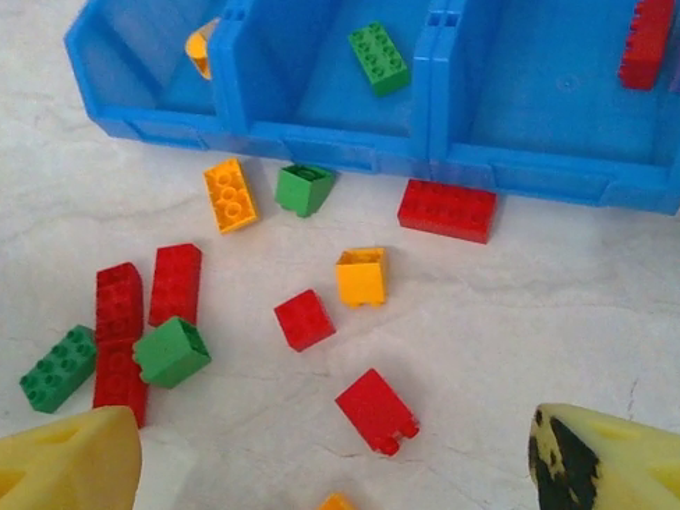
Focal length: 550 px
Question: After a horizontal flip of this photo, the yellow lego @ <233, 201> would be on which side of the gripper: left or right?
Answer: right

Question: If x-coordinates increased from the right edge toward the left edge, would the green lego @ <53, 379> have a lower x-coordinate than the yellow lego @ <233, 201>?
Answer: no

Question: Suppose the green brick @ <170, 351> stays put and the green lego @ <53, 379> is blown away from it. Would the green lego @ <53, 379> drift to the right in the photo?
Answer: no

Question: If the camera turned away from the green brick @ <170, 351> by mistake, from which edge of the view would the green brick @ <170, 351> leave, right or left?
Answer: left

